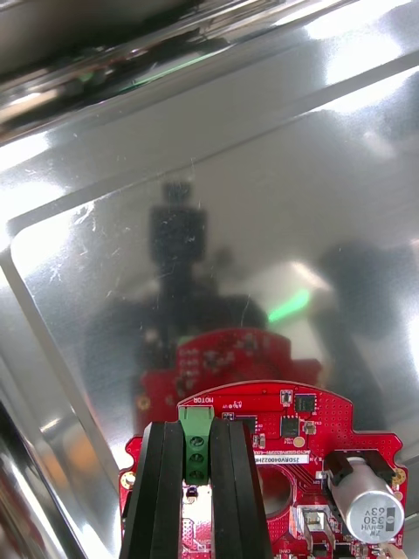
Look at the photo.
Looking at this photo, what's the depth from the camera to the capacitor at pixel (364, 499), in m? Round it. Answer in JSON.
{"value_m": 0.10}
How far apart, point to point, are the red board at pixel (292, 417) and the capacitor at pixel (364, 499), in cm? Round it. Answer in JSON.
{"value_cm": 3}
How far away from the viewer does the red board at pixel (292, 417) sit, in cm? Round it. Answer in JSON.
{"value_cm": 12}
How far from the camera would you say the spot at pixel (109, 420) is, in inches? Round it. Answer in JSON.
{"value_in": 5}
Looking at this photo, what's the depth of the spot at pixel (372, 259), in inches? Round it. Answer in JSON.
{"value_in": 5}
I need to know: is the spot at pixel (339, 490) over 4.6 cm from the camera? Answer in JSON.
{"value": true}
